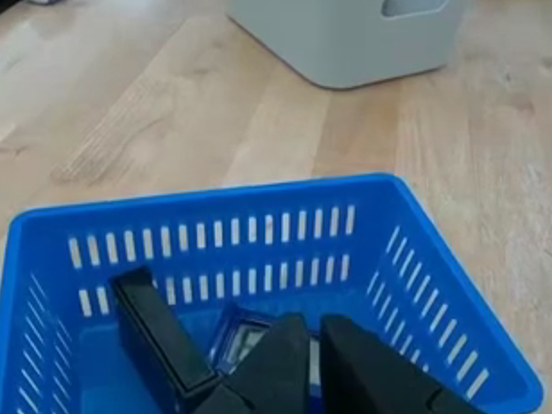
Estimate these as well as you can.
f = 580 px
Between the point at (475, 273) and the point at (24, 144), the lens is nearest to the point at (475, 273).
The camera is separated from the point at (293, 223) by 24.4 centimetres.
The photo places the point at (527, 373) at a depth of 17.2 centimetres.
The distance between the lens and the point at (45, 217) is 21.2 centimetres.
The camera sees the point at (407, 258) at a depth of 23.0 centimetres.
From where the picture was taken, the point at (140, 402) is about 21.9 centimetres away.
The actual distance between the point at (140, 402) and the point at (407, 258) is close to 11.8 centimetres.
